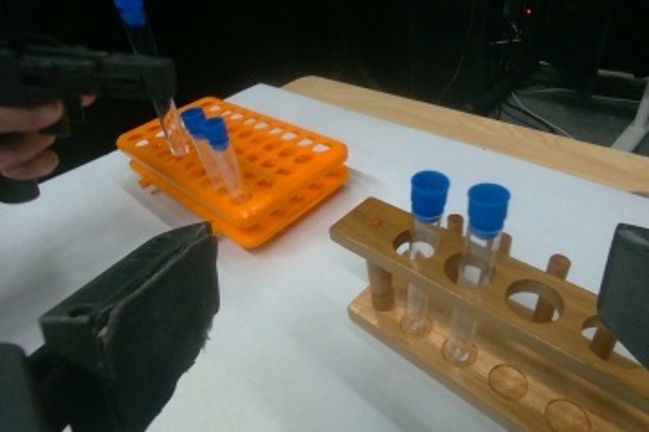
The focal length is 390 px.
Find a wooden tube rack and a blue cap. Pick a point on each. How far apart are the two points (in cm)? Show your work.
Wooden tube rack: pixel (548, 380), depth ≈ 20.4 cm
Blue cap: pixel (429, 182), depth ≈ 16.6 cm
Gap across the image ≈ 12.2 cm
Depth gap = 20.4 - 16.6 = 3.8 cm
Distance = sqrt(gap across the image^2 + depth gap^2) = sqrt(12.2^2 + 3.8^2) = 12.8 cm
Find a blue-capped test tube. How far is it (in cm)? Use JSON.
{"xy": [487, 195], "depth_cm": 15.4}
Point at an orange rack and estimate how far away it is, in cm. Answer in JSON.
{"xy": [292, 159], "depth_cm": 34.5}
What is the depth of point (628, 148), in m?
1.39
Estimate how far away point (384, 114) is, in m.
0.54
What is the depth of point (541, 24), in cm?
183.3
